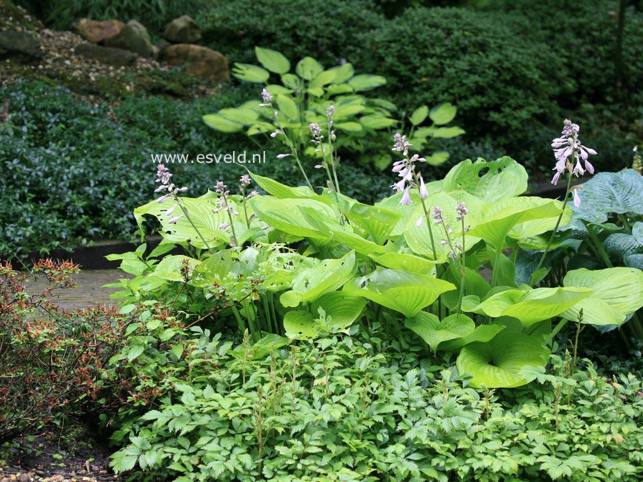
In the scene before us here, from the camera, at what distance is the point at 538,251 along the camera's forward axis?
3842 mm

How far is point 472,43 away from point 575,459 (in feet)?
20.4

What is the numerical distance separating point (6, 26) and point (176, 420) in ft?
23.5

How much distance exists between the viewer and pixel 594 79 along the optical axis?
9406 mm

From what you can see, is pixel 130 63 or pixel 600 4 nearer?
pixel 130 63

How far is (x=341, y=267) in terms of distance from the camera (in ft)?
9.97

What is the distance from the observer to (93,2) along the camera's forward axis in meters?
9.26

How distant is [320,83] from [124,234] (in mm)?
2712

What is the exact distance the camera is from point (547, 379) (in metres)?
2.72

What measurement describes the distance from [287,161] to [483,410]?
451cm

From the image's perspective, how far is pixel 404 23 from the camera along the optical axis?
806cm

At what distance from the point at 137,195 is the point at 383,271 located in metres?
3.38

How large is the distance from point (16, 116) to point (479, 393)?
207 inches

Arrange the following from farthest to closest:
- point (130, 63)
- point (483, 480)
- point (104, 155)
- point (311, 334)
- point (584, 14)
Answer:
point (584, 14), point (130, 63), point (104, 155), point (311, 334), point (483, 480)

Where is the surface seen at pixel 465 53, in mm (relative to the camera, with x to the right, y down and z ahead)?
(1600, -2081, 7799)

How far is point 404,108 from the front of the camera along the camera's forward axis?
7.78 meters

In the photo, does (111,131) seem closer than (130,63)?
Yes

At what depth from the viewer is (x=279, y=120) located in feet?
22.2

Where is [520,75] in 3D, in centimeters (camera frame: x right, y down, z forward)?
(217, -179, 763)

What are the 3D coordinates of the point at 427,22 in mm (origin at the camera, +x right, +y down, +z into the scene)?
(1209, -2490, 8038)

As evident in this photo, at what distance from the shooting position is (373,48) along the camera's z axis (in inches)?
315

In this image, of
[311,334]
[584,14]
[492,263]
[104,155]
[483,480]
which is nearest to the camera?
[483,480]

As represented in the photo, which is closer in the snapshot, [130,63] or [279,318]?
[279,318]
